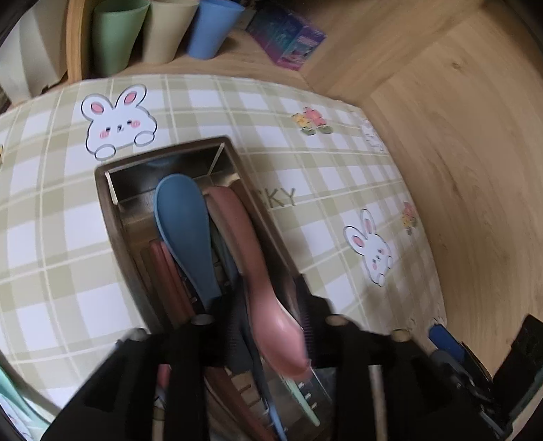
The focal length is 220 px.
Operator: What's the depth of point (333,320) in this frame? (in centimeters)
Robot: 7.8 centimeters
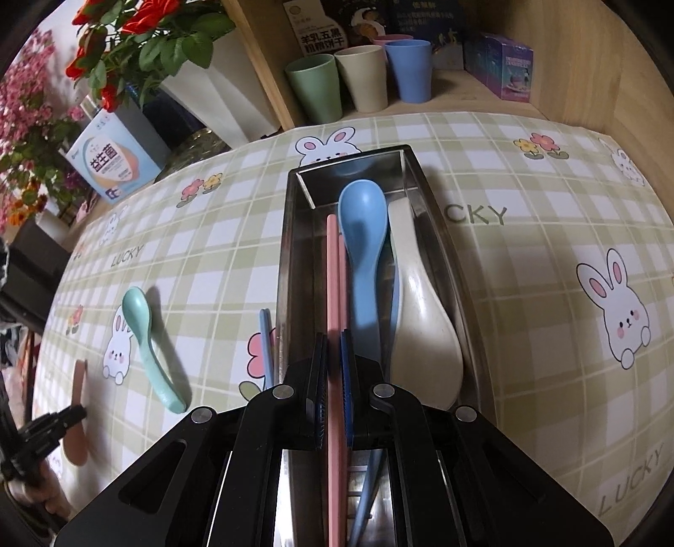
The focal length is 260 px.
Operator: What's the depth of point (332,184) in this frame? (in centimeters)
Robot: 20.0 centimeters
